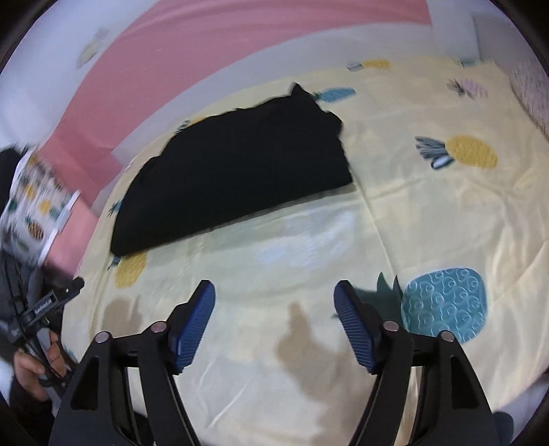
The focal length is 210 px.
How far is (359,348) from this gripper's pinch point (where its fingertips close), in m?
0.067

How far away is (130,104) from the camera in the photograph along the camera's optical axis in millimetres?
708

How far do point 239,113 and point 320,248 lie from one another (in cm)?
31.9

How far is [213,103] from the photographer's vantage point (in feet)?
2.491

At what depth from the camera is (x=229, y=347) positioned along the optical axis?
0.216 m

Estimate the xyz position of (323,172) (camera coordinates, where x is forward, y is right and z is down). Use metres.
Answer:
(0.275, 0.069, -0.078)

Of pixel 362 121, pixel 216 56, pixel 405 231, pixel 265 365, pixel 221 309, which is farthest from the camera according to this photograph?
pixel 216 56

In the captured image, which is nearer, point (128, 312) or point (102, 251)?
point (128, 312)

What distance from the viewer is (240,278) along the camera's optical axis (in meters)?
0.271

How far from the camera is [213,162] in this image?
1.082 feet

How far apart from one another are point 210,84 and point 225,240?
2.442 ft

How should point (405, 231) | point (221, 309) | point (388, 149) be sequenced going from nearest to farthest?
point (405, 231)
point (221, 309)
point (388, 149)

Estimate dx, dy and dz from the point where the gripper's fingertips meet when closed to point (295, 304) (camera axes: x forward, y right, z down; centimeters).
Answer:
(9.4, 2.4, 4.5)

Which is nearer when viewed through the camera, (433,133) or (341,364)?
(341,364)

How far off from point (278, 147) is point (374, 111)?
0.281 m

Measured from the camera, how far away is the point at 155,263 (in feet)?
1.202

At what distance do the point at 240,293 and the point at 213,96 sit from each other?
0.831 metres

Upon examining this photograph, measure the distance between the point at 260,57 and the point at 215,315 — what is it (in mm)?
847

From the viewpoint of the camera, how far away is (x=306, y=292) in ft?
0.744

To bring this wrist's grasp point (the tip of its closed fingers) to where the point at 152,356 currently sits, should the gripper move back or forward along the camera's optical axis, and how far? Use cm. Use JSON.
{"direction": "back", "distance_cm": 7.3}

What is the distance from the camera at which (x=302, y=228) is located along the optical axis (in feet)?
0.910

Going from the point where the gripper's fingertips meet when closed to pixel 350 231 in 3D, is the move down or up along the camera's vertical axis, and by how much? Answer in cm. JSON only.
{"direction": "up", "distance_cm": 3.4}

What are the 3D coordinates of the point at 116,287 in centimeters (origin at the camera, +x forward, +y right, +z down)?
(37.4, -36.0, 13.2)

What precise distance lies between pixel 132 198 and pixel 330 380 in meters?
0.537

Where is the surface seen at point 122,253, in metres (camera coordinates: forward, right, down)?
(0.399, -0.351, 0.055)

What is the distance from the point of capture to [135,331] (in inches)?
11.04

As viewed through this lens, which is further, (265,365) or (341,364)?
(265,365)
